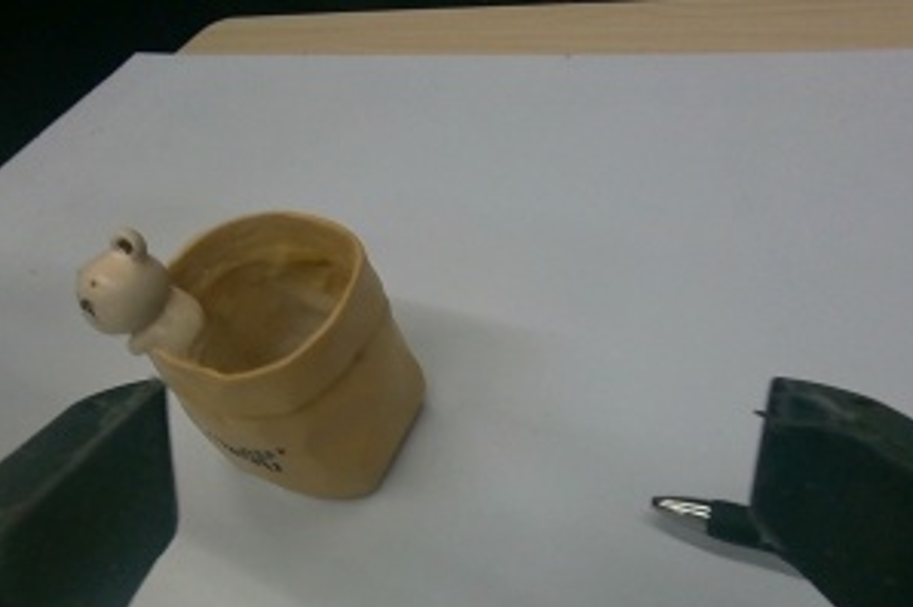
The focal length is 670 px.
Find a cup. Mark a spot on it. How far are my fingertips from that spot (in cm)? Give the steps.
Where the fingertips would meet: at (452, 405), depth ~ 11.2 cm
Cup: at (289, 369), depth ~ 18.0 cm
Ahead = object depth - fingertip depth = 18.0 - 11.2 = 6.8 cm
Right of the fingertips ~ -3.9 cm
Down from the fingertips ~ -0.6 cm
Straight-line distance = sqrt(ahead**2 + right**2 + down**2) = sqrt(6.8**2 + (-3.9)**2 + (-0.6)**2) = 7.9 cm
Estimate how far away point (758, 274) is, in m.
0.241
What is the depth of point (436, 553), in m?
0.213
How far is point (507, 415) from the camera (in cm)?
23.7
